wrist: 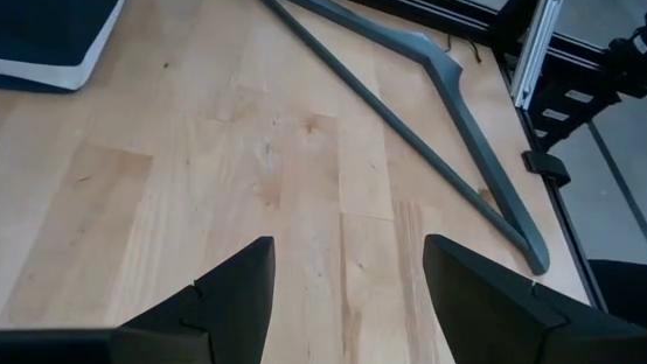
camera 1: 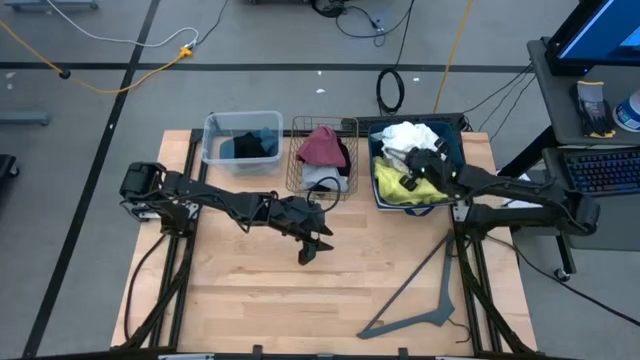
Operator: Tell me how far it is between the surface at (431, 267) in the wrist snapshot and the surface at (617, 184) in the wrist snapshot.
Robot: 246.6 centimetres
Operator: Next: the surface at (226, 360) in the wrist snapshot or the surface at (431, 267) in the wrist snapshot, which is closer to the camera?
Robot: the surface at (226, 360) in the wrist snapshot
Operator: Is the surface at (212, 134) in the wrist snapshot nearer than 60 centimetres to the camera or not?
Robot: yes
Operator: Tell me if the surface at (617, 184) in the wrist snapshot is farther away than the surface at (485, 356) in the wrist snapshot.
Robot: yes
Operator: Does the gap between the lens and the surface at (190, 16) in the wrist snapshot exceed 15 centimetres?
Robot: yes
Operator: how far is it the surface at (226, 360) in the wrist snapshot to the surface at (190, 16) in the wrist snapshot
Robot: 35.9 centimetres
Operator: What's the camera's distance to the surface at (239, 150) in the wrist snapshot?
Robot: 28.9 centimetres
